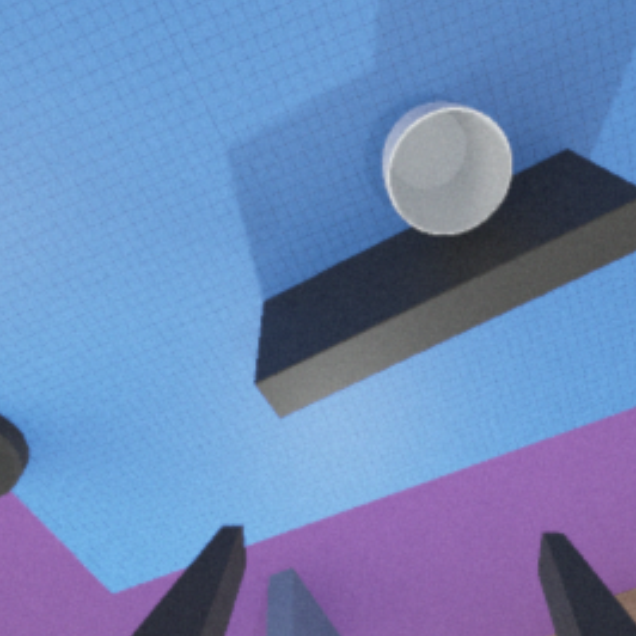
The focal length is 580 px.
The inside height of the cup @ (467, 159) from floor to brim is 0.063 meters.
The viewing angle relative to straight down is 28°.
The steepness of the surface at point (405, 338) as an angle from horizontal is 0°.
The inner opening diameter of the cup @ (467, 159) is 0.070 meters.
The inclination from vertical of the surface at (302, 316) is 0°.
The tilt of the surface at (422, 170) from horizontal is 0°.
